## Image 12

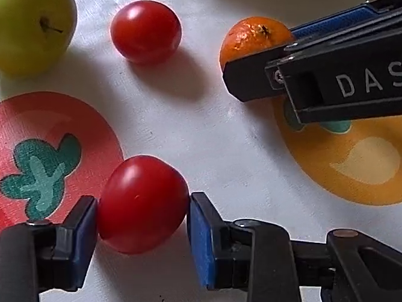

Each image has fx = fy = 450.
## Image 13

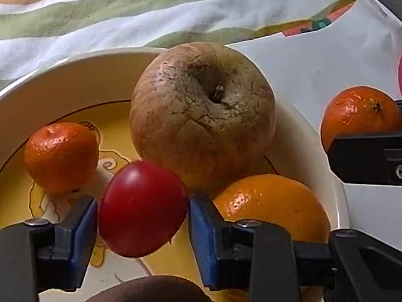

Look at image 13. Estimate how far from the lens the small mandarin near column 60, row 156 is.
21.2 centimetres
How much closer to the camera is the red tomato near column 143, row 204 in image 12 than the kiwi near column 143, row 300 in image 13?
2.2 centimetres
